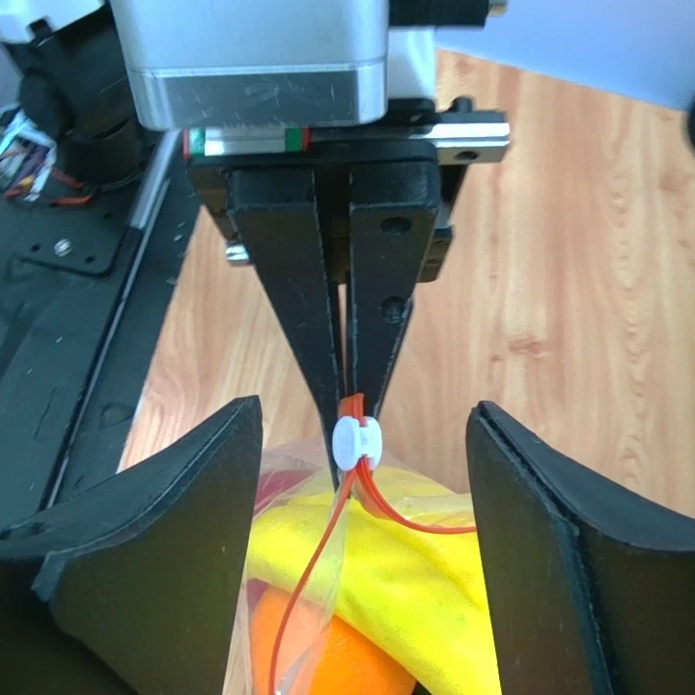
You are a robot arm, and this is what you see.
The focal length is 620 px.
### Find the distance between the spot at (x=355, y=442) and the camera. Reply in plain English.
Its depth is about 19.1 centimetres.

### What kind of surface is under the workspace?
It's a light brown wood-grain surface.

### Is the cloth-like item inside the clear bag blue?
No, it's yellow.

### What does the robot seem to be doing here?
It seems to be handling the drawstring closure of a clear bag, with another gripper pinching the cord.

